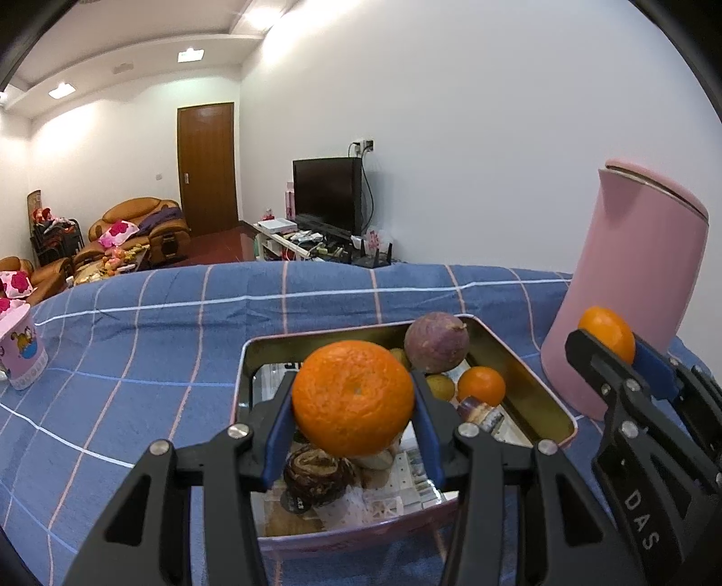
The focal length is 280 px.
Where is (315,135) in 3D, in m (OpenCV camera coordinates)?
(-0.287, -1.326, 1.814)

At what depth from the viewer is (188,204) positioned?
336.5cm

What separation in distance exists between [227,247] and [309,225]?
184.8 centimetres

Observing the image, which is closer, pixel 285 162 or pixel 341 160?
pixel 341 160

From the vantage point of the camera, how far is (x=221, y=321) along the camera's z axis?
0.821 ft

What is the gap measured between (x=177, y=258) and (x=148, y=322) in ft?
10.21

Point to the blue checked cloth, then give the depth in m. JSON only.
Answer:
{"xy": [136, 343], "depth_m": 0.235}

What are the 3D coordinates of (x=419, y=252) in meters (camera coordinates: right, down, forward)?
(0.335, -0.284, 1.351)

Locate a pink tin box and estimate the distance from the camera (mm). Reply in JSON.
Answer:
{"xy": [533, 383], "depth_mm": 162}

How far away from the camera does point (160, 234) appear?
2.46 metres

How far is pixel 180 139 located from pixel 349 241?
3.50 m

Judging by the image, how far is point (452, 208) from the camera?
3.666 feet

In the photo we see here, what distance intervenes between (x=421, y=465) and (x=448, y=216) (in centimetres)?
118.5

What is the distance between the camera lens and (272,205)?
9.271ft

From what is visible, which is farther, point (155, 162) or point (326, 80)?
point (155, 162)

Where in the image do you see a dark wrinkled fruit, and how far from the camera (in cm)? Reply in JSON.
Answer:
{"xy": [318, 473], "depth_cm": 13.1}

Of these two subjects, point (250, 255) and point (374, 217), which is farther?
point (250, 255)

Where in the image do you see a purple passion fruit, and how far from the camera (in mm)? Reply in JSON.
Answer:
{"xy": [437, 343], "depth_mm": 187}

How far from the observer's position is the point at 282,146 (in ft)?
7.51

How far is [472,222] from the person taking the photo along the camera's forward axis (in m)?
1.05

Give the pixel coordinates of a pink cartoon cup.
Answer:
[20,354]

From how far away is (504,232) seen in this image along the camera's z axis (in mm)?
945
